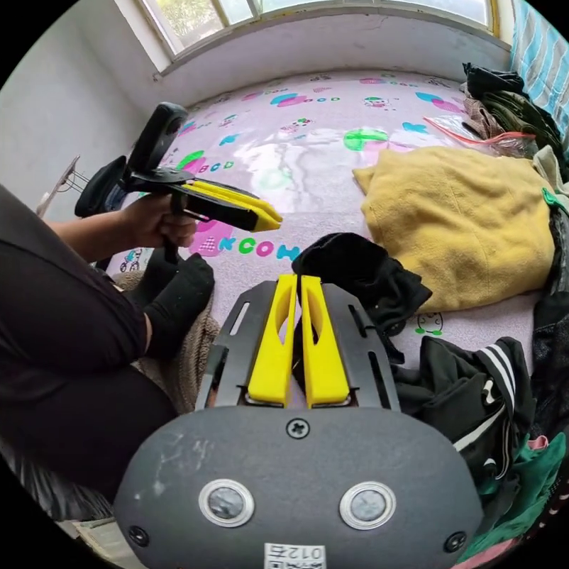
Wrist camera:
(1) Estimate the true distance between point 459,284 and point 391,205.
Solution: Measured point to point, point 459,284 and point 391,205 are 28.0cm apart.
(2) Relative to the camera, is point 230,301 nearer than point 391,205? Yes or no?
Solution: no
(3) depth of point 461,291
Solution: Along the camera's viewing axis, point 461,291 is 37.7cm out.
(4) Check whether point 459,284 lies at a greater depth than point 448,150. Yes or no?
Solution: no
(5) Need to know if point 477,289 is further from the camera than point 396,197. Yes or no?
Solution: no
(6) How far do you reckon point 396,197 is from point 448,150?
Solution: The straight-line distance between point 396,197 and point 448,150 is 39.9cm.
